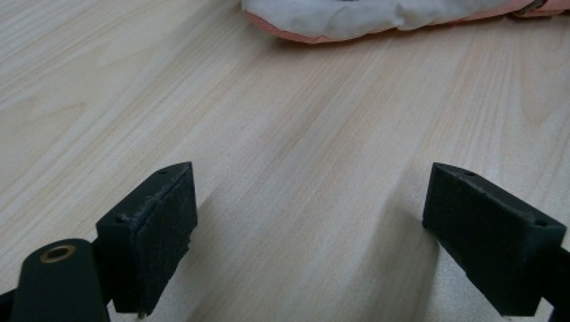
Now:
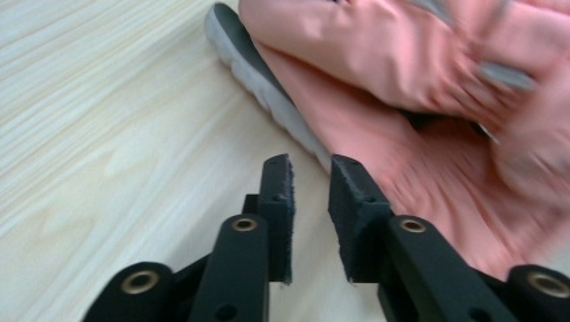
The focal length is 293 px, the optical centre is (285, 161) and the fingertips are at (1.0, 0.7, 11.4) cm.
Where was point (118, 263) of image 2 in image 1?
[110, 143]
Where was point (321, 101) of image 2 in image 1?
out of view
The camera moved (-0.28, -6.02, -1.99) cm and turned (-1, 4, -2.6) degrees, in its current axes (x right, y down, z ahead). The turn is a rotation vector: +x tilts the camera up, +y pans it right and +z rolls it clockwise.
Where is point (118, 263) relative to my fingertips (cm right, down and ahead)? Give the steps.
In image 1: (110, 143)
Lens distortion: small
With the camera's turn undone = (110, 143) rotated by (1, -4, 2.6) degrees = (82, 128)
Disparity in y = 128 - 263 = -135 px
Pixels from centre = 128 - 161 = -33 px
Depth = (focal length * move down - pixels from centre * move ahead) / disparity = (293 * (-6.02) - (-33) * (-1.99)) / (-135) = (-1763.86 - 65.67) / (-135) = -1829.53 / (-135) = 13.6 cm
Right of the camera = (x - centre x) * depth / focal length = (118 - 285) * 13.6 / 293 = -7.8 cm
Down from the camera = (y - centre y) * depth / focal length = (263 - 161) * 13.6 / 293 = 4.7 cm
Offset = (right, down, depth) - fingertips = (-7.8, 4.7, 13.6) - (1.0, 0.7, 11.4) = (-8.8, 4.0, 2.2) cm
Between the fingers? no
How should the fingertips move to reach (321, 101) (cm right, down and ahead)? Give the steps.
In image 1: out of view, so can't triangulate
Depth ≈ 14.1 cm
Right of the camera = (x - centre x) * depth / focal length = (321 - 285) * 14.1 / 293 = 1.7 cm
Down from the camera = (y - centre y) * depth / focal length = (101 - 161) * 14.1 / 293 = -2.9 cm
Offset = (right, down, depth) - fingertips = (1.7, -2.9, 14.1) - (1.0, 0.7, 11.4) = (0.7, -3.6, 2.7) cm
Between the fingers? no
